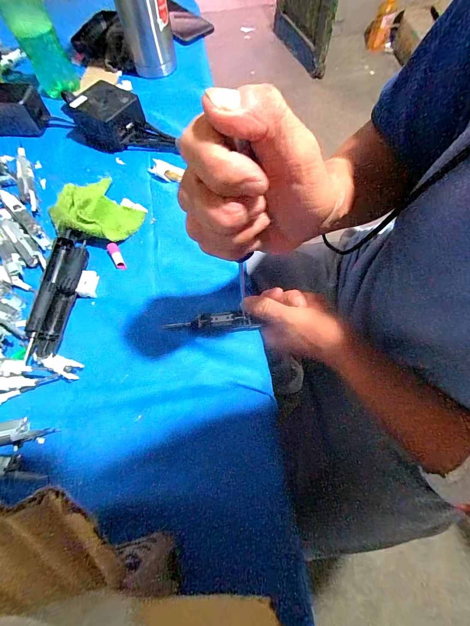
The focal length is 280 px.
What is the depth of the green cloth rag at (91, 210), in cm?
36.6
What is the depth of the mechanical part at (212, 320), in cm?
30.8
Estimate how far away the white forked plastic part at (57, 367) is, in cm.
28.9
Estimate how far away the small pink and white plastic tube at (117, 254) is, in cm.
34.7
